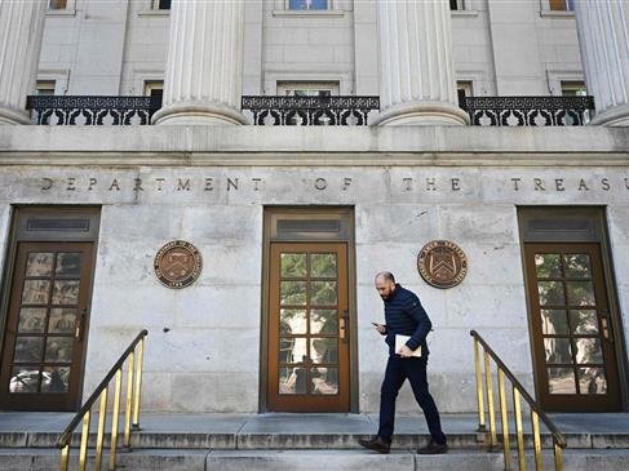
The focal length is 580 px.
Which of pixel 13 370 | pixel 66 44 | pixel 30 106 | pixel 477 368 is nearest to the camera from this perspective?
pixel 477 368

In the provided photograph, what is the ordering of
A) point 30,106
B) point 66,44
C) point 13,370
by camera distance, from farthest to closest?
1. point 66,44
2. point 30,106
3. point 13,370

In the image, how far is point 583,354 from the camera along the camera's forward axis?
353 inches

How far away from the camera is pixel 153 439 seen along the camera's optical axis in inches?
250

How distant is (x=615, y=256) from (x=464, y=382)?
3118 mm

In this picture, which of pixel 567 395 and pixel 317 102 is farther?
pixel 317 102

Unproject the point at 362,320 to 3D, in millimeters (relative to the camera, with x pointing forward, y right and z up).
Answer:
(8703, 712, -1274)

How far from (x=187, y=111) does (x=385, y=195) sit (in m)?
3.52

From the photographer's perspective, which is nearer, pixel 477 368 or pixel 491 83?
pixel 477 368

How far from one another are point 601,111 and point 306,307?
20.1 feet

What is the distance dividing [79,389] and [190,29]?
621 centimetres

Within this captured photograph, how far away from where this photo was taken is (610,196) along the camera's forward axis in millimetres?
9239

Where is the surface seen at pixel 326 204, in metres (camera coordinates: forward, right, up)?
(9.14, 0.18, 0.49)

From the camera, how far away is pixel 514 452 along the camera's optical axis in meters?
6.23

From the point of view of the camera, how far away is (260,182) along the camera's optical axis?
30.3ft

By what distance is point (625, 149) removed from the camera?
9244 millimetres

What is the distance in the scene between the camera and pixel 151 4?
17.5 meters

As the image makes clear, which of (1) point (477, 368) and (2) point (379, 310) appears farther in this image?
(2) point (379, 310)

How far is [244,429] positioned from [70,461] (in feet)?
6.28

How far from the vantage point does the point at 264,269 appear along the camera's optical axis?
8.97 m

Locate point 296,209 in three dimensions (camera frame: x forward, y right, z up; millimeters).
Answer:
(9254, -291, 412)

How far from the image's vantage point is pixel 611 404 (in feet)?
28.7

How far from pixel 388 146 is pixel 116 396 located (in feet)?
17.9
